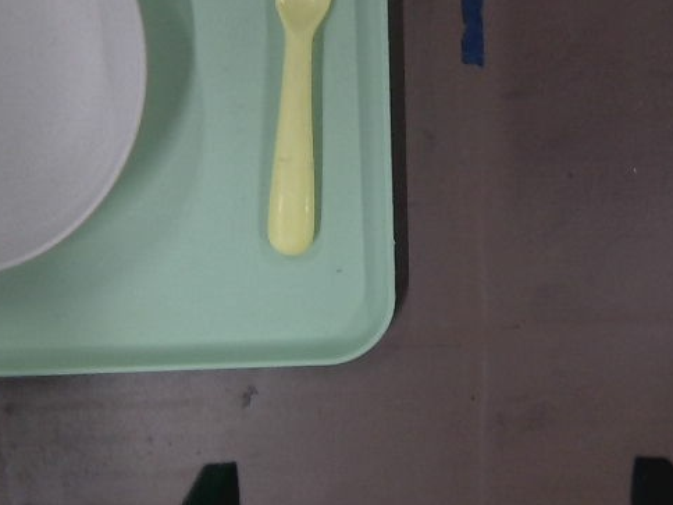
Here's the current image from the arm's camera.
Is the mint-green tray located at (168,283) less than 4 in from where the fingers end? no
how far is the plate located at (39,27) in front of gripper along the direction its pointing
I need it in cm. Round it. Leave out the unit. 14
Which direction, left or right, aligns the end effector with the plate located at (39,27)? left
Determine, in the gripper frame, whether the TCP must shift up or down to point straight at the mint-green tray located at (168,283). up
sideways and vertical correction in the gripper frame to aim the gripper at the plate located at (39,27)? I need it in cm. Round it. 17 left; 14 up
